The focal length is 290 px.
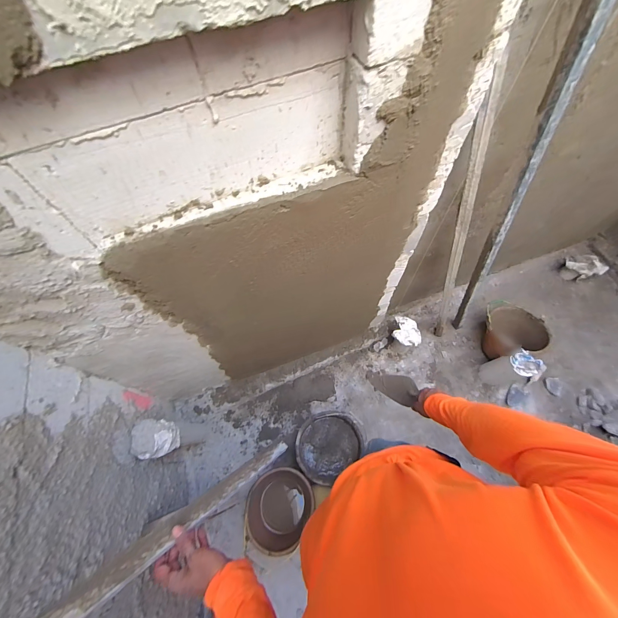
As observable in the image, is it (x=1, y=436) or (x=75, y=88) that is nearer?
(x=75, y=88)

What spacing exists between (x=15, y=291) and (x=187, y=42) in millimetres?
547

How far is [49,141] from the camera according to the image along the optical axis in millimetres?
400

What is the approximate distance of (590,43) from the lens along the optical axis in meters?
0.52

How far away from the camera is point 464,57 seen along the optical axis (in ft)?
1.55

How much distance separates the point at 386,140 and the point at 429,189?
247 millimetres

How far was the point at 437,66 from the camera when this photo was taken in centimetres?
47.2

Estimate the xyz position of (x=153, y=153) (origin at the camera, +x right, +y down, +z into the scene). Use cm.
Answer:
(-25.5, -25.5, 47.1)

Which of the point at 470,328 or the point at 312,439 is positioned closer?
the point at 312,439

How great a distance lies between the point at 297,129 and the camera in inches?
21.37

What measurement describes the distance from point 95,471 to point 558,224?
2.15 m

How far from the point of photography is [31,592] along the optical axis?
0.52 meters

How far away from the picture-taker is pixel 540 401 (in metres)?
1.43

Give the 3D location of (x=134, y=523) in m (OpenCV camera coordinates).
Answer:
(-0.512, 0.630, 0.843)

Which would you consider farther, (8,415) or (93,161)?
(8,415)

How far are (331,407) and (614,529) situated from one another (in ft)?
4.37

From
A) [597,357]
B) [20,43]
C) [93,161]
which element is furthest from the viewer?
[597,357]

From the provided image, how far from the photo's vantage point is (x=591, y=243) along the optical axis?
5.823ft

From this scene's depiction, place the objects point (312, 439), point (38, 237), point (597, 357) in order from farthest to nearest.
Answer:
1. point (597, 357)
2. point (312, 439)
3. point (38, 237)

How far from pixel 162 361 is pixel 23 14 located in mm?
905

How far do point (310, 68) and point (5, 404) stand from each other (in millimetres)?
865

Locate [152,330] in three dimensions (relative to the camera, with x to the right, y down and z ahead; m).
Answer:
(-0.447, 0.061, 0.819)

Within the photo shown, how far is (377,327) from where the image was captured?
1540mm
